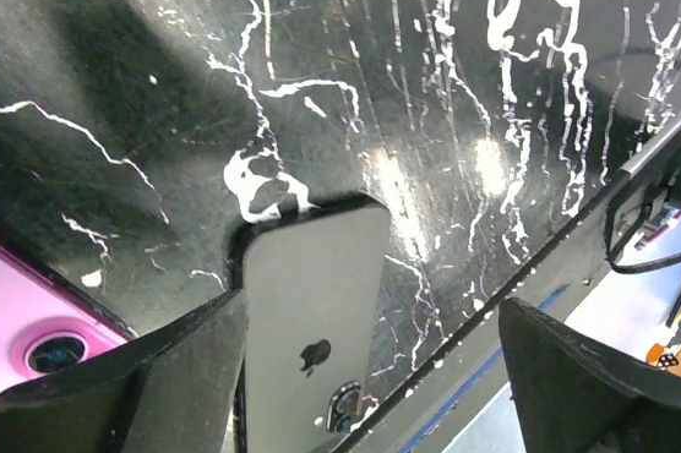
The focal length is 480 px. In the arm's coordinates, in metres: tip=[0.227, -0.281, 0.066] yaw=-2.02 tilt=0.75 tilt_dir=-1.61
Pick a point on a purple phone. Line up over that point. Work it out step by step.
Purple phone: pixel (45, 331)
Spot straight below the gripper: (289, 236)
Gap right in the picture ≈ -0.081 m
Gap up in the picture ≈ 0.002 m
Picture right, in the arm's axes = (cos(yaw), sin(yaw)) = (cos(-2.02), sin(-2.02)) = (-0.434, -0.901)
Picture up, in the arm's axes = (-sin(yaw), cos(yaw)) = (0.901, -0.434)
Move = gap right × picture right + gap up × picture up = -0.081 × (-0.434, -0.901) + 0.002 × (0.901, -0.434) = (0.037, 0.072) m
Goal = tip + move = (0.227, -0.281) + (0.037, 0.072) = (0.264, -0.209) m
Distance to move = √(0.037² + 0.072²) = 0.081 m
Lined up before the move (within 0.02 m)? 0.081 ≥ 0.02, so no
